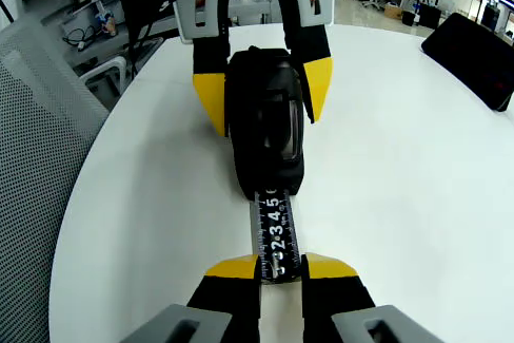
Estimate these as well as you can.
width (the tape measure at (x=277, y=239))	2 centimeters
